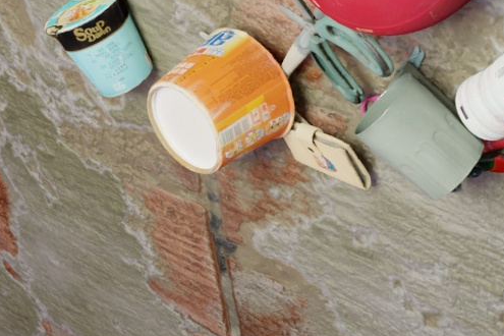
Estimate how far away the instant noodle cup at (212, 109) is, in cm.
108.2
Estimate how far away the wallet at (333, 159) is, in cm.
110.9
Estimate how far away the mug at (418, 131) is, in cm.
94.5
